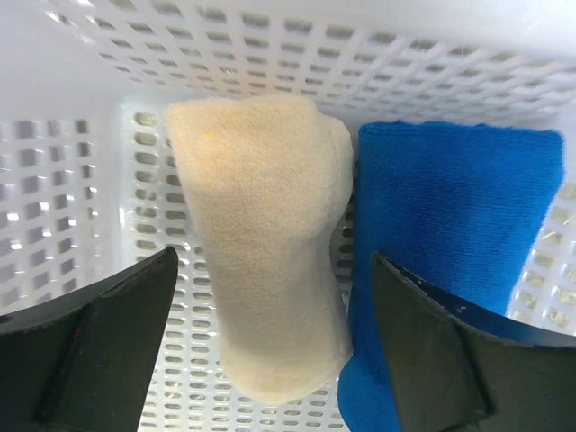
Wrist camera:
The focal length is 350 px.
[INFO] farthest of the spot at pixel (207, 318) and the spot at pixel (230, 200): the spot at pixel (207, 318)
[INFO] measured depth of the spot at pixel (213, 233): 13.5 cm
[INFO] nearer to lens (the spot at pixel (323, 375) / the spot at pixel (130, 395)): the spot at pixel (130, 395)
